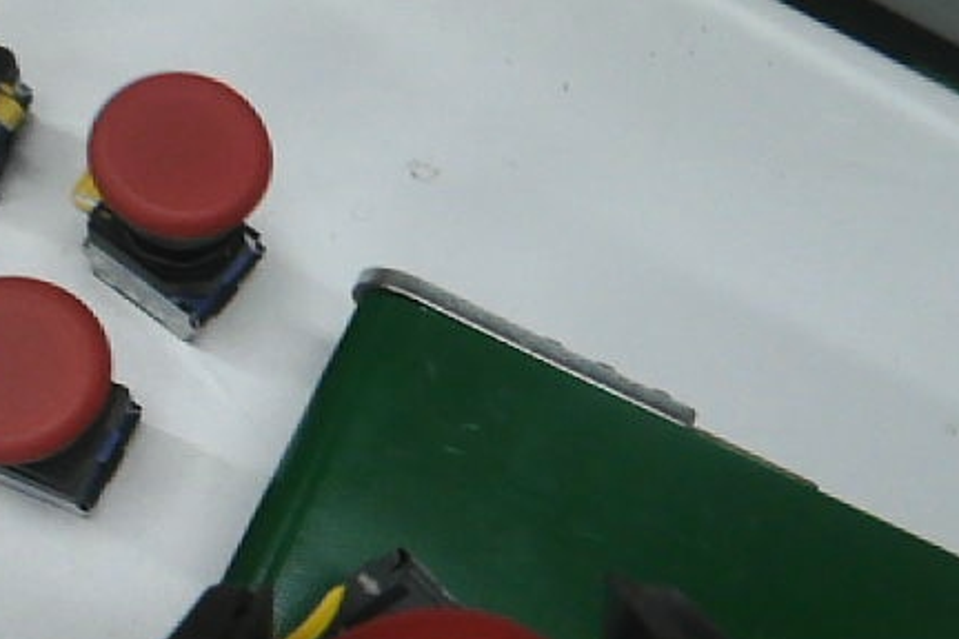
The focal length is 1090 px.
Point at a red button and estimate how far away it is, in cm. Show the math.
Location: (9, 358)
Opposite edges: (7, 278), (7, 464)
Apparent size = 464 - 278 = 186 px
Physical size ≈ 3.7 cm
Distance from the camera = focal length * physical size / apparent size = 1090 * 3.7 / 186 = 21.7 cm
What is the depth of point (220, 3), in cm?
32.6
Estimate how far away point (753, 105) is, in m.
0.35
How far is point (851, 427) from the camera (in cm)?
33.1
